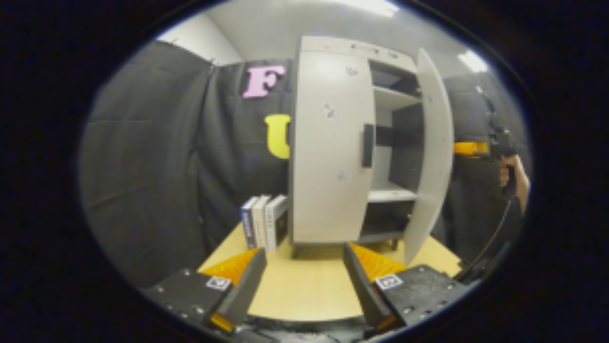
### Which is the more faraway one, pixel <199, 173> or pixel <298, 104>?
Pixel <199, 173>.

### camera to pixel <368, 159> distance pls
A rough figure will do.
0.37 metres.

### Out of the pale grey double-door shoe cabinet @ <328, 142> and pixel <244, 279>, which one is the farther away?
The pale grey double-door shoe cabinet @ <328, 142>.

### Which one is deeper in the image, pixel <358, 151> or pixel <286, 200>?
Pixel <286, 200>.

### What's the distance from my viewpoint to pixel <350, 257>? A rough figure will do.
0.12 metres.

